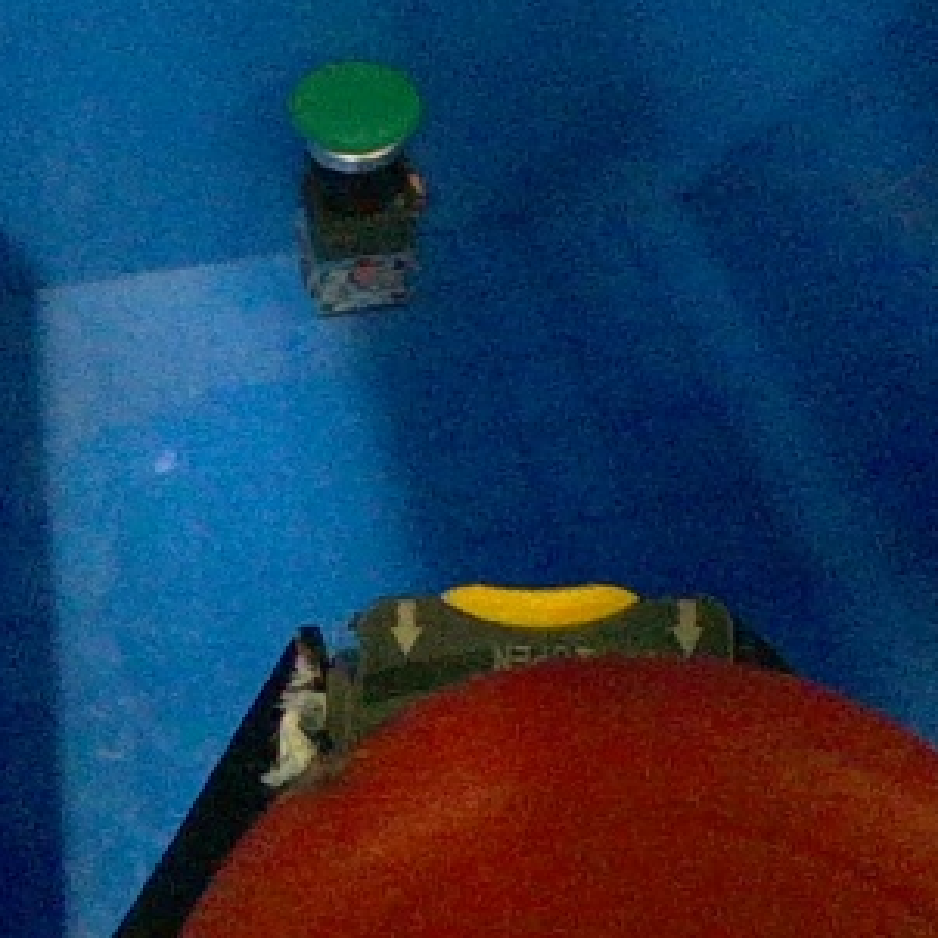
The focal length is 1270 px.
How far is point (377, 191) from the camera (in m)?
0.371
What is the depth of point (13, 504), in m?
0.357
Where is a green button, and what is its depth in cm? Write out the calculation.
Pixel: (355, 110)
Edges: (293, 108), (420, 108)
Span in pixels = 420 - 293 = 127 px
True span ~ 3.6 cm
Distance = focal length * true span / span in pixels = 1270 * 3.6 / 127 = 36.0 cm
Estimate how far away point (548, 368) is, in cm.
39.4
